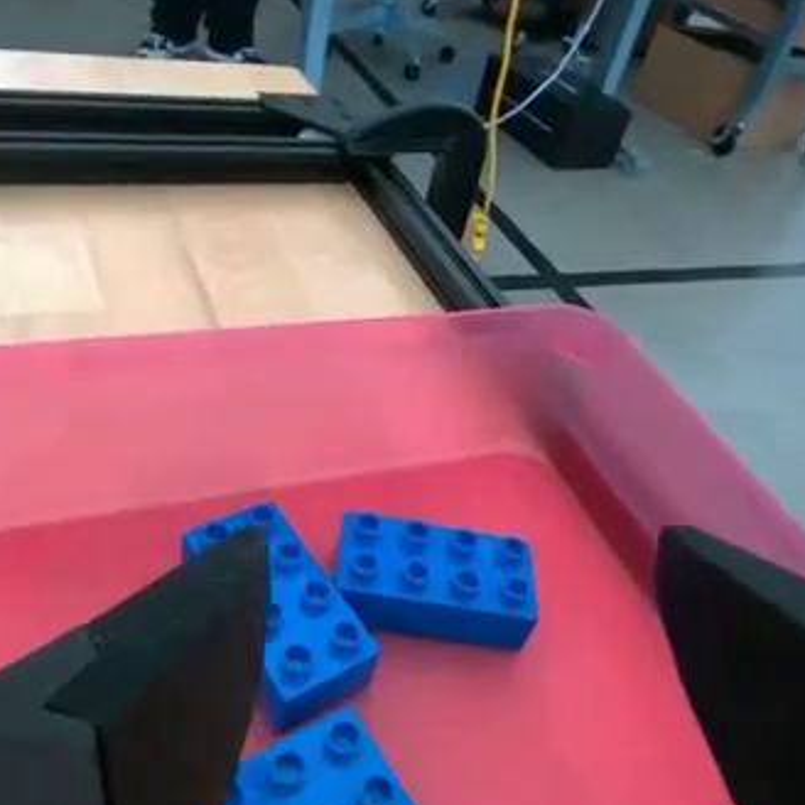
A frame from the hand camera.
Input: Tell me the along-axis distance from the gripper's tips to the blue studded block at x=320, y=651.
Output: 8.5 centimetres
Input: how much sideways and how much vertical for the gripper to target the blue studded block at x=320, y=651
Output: left: 2.9 centimetres, down: 7.9 centimetres
